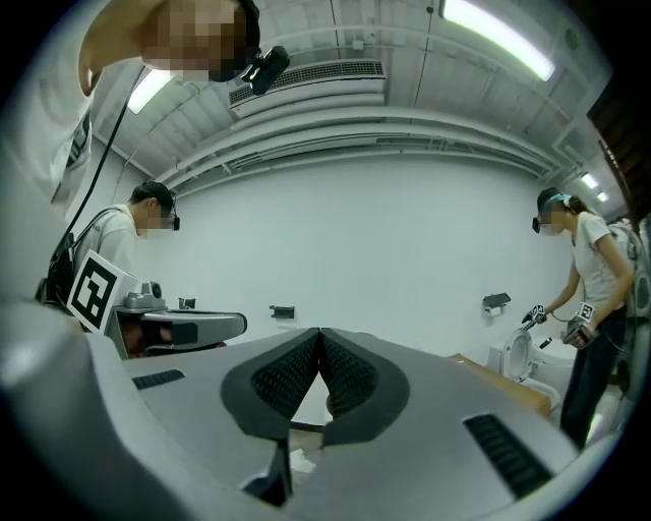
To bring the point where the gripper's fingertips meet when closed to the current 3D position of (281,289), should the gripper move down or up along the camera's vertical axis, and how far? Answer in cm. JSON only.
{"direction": "down", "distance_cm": 22.2}

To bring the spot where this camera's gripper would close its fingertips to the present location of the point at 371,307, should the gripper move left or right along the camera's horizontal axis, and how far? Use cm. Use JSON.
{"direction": "right", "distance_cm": 36.1}

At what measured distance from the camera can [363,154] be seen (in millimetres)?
1327

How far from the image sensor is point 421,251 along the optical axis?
3.582ft

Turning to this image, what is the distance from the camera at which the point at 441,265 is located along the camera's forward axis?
1036 millimetres

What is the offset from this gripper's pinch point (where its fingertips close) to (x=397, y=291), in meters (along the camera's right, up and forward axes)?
(0.554, -0.214, 0.942)

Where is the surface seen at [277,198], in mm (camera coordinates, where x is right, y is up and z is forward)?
(-452, 559, 1441)

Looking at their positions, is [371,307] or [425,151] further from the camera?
[425,151]

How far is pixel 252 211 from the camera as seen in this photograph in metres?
1.45

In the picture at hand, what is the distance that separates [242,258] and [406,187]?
165.8 cm

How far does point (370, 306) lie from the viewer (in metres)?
1.05

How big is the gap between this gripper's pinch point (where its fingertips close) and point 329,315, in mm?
1053

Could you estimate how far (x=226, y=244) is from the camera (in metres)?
1.40

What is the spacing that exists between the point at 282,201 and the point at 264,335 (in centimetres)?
120.3

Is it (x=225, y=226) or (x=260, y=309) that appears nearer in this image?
(x=260, y=309)

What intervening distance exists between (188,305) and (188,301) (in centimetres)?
4.3

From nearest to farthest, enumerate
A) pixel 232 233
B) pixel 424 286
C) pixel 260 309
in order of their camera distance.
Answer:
pixel 424 286, pixel 260 309, pixel 232 233

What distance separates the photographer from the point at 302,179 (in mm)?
1456

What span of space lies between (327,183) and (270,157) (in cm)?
74.2

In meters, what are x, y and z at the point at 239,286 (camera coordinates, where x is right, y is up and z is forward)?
(-0.739, -0.278, 1.255)

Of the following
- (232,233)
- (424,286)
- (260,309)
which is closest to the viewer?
(424,286)

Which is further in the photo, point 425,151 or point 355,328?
point 425,151

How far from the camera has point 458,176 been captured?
47.67 inches

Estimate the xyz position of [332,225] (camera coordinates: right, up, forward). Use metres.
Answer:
(0.078, 0.251, 1.271)

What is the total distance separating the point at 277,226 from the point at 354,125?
1.14m

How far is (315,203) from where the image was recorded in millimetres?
1355

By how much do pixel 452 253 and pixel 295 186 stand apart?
1.55 meters
